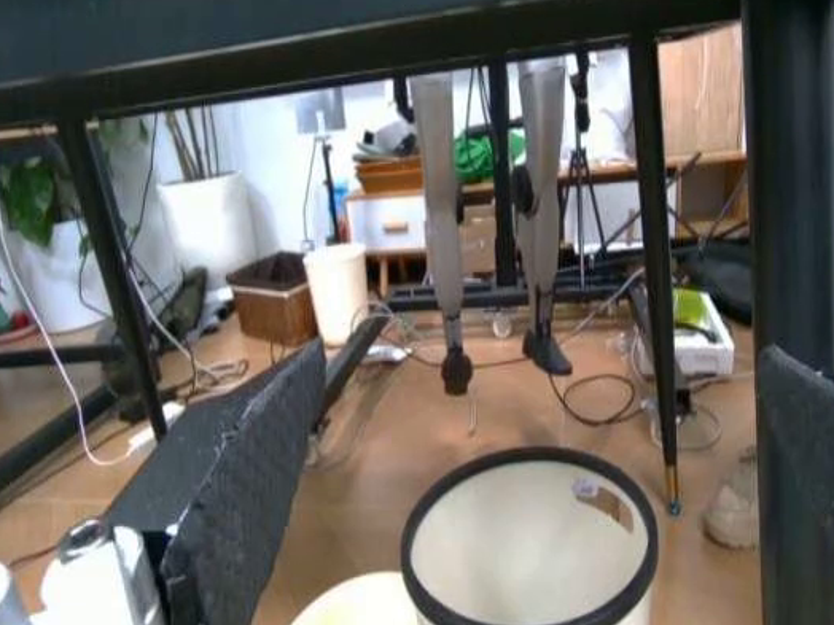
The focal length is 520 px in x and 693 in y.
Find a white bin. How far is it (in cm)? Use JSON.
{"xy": [530, 571], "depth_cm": 58.9}
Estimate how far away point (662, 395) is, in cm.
105.5
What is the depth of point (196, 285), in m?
2.447
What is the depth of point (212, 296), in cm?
257.4
